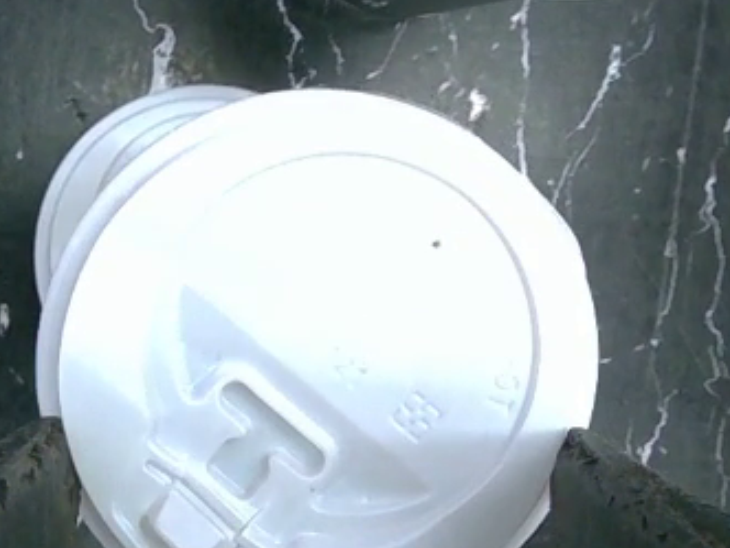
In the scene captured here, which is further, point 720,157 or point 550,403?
point 720,157

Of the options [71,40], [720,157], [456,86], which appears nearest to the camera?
[71,40]

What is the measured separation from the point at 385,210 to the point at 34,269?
0.148 m

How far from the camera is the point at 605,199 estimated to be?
0.975ft

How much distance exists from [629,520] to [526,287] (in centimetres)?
4.7

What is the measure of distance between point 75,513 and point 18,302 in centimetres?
12.9

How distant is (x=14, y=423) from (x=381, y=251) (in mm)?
160

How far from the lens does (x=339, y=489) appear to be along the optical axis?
14.4cm

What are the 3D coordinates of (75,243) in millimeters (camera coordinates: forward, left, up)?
(139, 43, 4)

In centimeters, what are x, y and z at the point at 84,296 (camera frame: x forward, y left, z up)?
(13.5, 4.0, -0.3)

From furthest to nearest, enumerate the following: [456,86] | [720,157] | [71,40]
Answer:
[720,157]
[456,86]
[71,40]

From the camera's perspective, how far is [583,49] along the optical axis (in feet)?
0.955

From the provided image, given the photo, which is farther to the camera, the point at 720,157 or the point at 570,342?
the point at 720,157

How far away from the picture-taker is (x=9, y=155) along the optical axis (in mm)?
252

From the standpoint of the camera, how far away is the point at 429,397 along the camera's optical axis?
14.5 centimetres

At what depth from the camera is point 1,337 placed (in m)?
0.256

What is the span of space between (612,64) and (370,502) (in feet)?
0.633

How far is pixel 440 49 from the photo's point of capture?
11.02 inches

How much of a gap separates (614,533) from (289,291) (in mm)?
56

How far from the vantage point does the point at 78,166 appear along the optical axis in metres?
0.246

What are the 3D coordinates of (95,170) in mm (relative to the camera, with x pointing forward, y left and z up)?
(234, 67, 25)

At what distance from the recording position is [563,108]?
29.1 centimetres

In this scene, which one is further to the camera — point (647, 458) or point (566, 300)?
point (647, 458)
